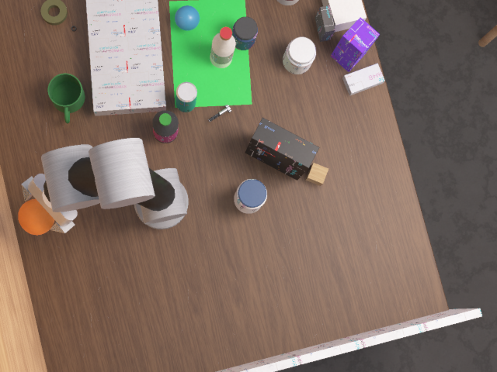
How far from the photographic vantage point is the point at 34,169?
2544 millimetres

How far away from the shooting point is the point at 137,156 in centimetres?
189.1

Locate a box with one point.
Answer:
[281, 149]

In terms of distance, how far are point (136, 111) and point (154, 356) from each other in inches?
25.25

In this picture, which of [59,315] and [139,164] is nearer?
[139,164]

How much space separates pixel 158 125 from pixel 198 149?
17.3 centimetres

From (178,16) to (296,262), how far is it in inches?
28.39

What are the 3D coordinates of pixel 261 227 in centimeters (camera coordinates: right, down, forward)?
(3.4, 11.0, 257.2)

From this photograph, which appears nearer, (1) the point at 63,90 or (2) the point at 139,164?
(2) the point at 139,164

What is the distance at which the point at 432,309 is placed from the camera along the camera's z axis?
257.9cm

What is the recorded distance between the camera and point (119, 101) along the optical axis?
8.293 ft

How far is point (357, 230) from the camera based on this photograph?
2.59m

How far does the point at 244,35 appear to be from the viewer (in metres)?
2.53

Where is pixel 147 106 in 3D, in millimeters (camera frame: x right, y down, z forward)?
(-262, -207, 2532)

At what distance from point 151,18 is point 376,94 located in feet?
2.10

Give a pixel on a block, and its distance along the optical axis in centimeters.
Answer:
(317, 174), 255.9 centimeters

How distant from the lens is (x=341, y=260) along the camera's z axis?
8.456 ft

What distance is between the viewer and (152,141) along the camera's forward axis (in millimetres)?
2579
